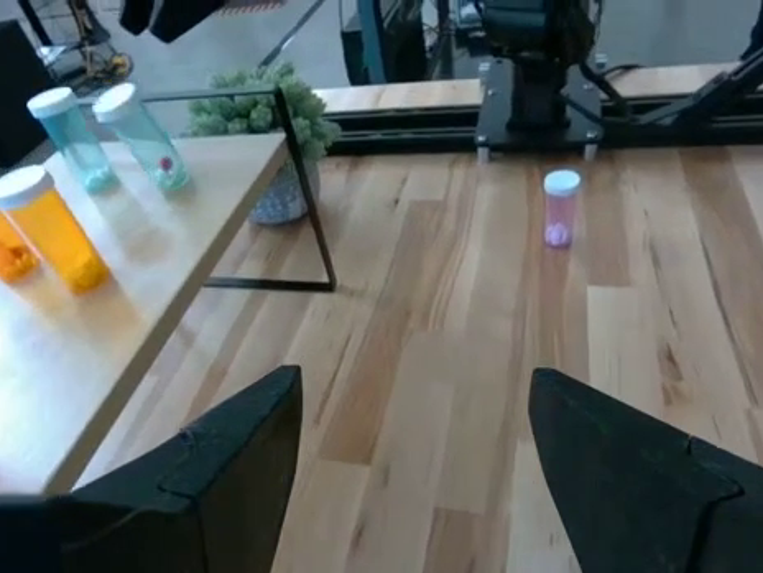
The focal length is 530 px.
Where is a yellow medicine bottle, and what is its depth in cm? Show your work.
Pixel: (22, 191)
Opposite edges: (33, 244), (71, 212)
Apparent size = sqrt((71 - 33)**2 + (244 - 212)**2) = 50 px
Actual size ~ 2.3 cm
Distance = focal length * actual size / apparent size = 530 * 2.3 / 50 = 24.4 cm
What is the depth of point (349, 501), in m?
0.324
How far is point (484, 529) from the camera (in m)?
0.298
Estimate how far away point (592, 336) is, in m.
0.378
